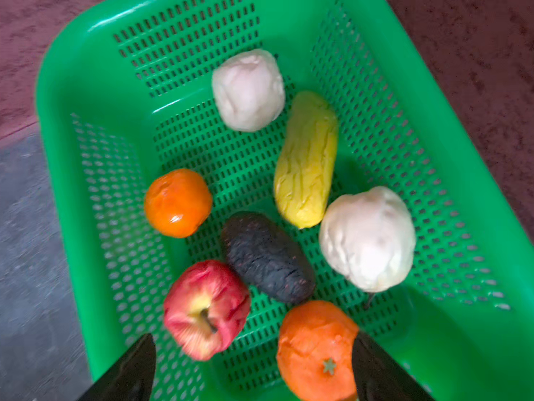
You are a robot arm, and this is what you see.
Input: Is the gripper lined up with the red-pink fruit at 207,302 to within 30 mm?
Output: no
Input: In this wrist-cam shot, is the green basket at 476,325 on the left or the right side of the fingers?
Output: right
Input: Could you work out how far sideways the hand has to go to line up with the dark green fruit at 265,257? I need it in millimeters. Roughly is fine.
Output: right: 14 mm
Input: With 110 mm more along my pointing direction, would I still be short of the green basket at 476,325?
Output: no
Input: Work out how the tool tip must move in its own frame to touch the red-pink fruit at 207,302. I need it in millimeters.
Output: left: 30 mm, down: 50 mm, forward: 71 mm
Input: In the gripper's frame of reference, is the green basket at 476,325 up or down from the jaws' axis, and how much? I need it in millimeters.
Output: down: 53 mm
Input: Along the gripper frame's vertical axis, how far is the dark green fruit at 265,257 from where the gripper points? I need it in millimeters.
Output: down: 28 mm
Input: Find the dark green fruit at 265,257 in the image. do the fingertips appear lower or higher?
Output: lower
